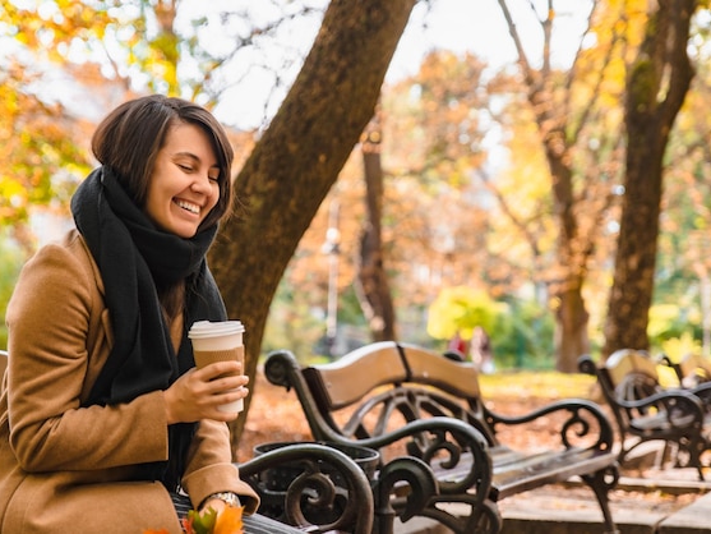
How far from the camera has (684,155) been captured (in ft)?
80.6

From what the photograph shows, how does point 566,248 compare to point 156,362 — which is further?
point 566,248

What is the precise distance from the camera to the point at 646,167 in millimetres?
12775

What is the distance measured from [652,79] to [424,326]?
43671mm

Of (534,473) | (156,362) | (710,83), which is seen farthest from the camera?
(710,83)

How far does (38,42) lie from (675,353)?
96.7ft

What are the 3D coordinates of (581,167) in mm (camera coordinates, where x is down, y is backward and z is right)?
(-3261, -35181, 7447)

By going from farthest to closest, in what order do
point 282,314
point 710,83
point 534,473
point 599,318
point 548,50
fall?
point 599,318 > point 282,314 > point 710,83 > point 548,50 > point 534,473

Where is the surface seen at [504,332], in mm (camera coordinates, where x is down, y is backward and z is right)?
(2779, -45075, 6312)

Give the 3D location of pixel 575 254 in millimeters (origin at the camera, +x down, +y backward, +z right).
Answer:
(-241, -21207, 4363)

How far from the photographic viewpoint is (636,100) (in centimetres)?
1306

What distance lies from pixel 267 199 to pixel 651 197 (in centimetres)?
819

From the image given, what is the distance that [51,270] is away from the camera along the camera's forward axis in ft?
7.51

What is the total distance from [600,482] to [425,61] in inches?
843

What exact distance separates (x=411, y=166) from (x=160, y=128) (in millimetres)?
27685

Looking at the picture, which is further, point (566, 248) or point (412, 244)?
point (412, 244)

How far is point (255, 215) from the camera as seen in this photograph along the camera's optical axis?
561cm

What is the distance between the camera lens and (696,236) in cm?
3792

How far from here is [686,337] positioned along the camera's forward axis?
125 feet

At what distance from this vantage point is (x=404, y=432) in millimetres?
4139

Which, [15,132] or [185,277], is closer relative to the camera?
[185,277]

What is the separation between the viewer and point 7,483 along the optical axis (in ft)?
7.51

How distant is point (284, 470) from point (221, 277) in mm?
1948
